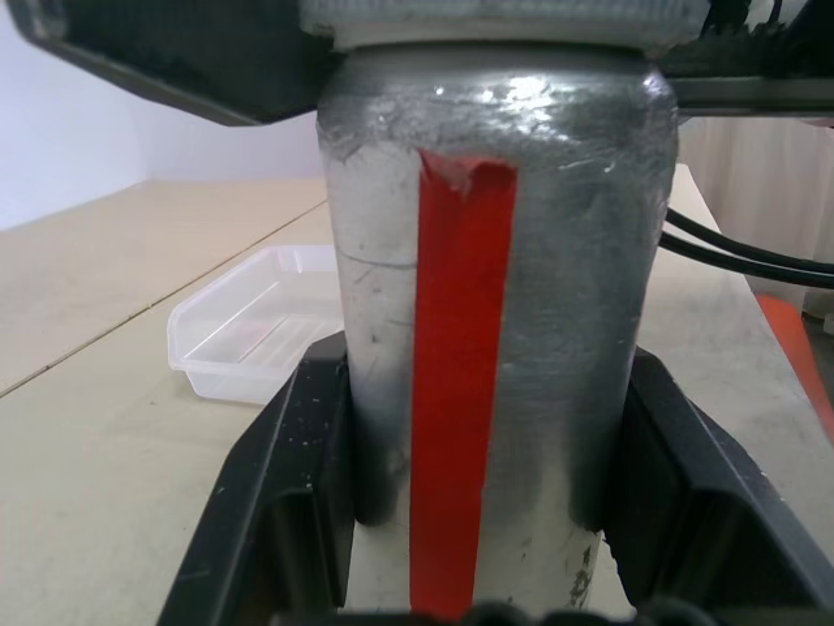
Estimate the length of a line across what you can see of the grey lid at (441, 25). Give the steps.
True span ≈ 4.5 cm
Endpoints: (302, 25), (700, 25)
Span in the image = 700 - 302 = 398 px
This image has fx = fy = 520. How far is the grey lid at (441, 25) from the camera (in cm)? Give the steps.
Depth = focal length · true span / span in the image = 520 · 4.5 / 398 = 5.9 cm
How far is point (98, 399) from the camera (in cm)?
26.1
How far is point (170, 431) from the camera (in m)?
0.23
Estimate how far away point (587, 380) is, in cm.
6.2
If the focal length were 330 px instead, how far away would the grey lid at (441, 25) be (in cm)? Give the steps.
Depth = focal length · true span / span in the image = 330 · 4.5 / 398 = 3.7 cm
